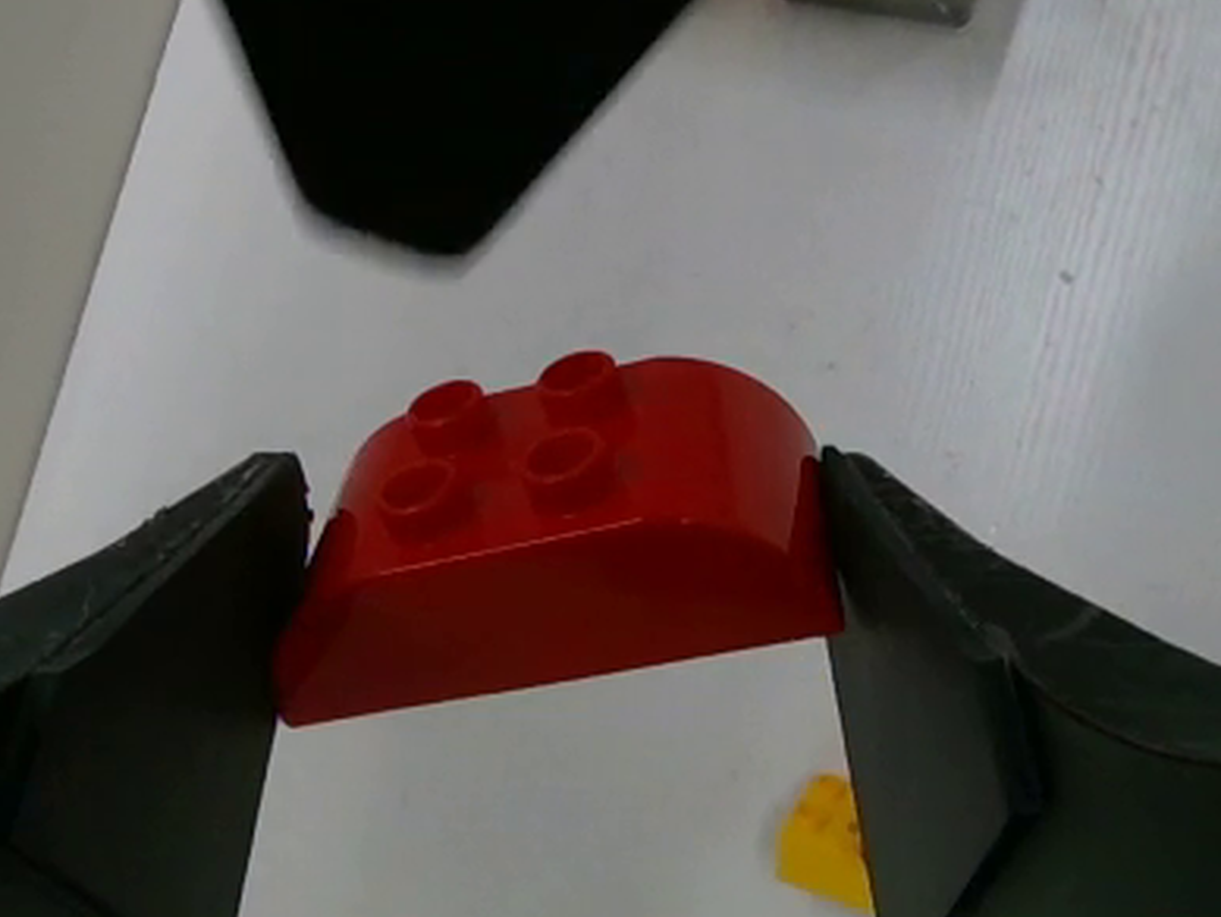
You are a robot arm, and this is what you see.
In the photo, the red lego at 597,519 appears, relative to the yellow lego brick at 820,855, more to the left.
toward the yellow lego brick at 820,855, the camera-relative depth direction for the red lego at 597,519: farther
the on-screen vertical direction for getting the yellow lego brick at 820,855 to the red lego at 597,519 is up
